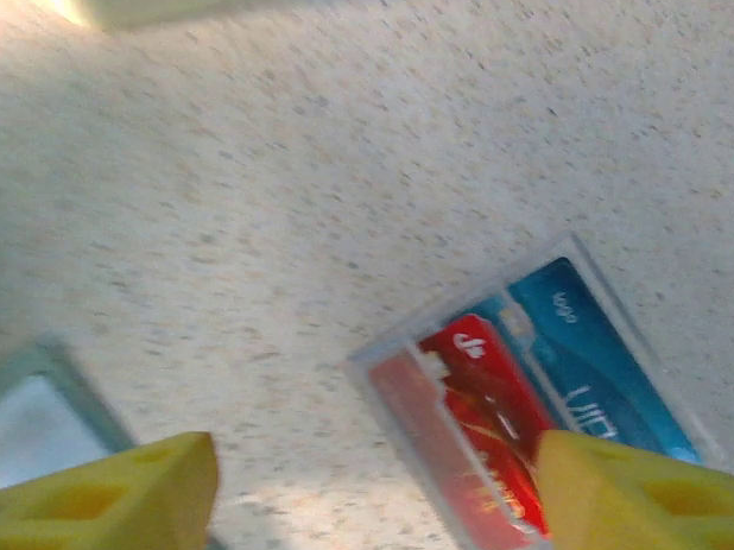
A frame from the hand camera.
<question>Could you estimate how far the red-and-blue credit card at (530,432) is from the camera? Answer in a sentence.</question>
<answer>Relative to the camera, the red-and-blue credit card at (530,432) sits at a depth of 16.3 cm.</answer>
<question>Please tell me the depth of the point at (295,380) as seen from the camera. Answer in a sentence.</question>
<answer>Relative to the camera, the point at (295,380) sits at a depth of 19.3 cm.</answer>
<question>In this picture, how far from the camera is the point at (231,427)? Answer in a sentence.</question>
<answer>Looking through the camera, the point at (231,427) is about 18.5 cm away.</answer>
